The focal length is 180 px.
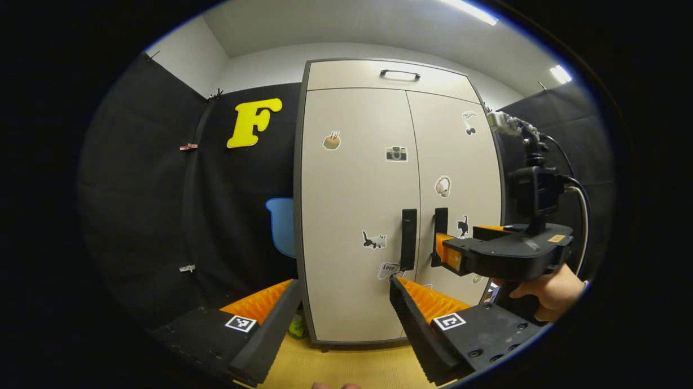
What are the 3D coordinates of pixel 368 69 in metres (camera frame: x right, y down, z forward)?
(0.064, -0.398, 0.389)

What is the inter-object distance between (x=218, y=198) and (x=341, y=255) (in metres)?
0.698

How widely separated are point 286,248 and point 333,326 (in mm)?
482

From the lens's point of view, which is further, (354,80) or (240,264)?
(240,264)

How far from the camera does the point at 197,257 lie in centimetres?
64.7

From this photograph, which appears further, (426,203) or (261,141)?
(261,141)

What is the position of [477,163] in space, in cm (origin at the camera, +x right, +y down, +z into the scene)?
(32.9, -8.8, 36.0)

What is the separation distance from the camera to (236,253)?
728 mm

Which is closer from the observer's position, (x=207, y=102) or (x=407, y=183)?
(x=407, y=183)

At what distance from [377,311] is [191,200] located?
3.104ft

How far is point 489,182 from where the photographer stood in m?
0.357

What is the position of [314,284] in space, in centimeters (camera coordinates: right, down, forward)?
(-7.4, 23.7, 36.7)

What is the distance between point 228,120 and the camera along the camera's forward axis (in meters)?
0.735

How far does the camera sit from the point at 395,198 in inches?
14.46

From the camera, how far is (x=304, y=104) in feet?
1.252

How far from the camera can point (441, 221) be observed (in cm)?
32.6

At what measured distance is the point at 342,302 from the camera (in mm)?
366

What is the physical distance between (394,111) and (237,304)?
463 mm

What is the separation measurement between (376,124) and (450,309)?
0.397 meters

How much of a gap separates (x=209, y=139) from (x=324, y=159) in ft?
2.587

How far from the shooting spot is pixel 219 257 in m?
0.704
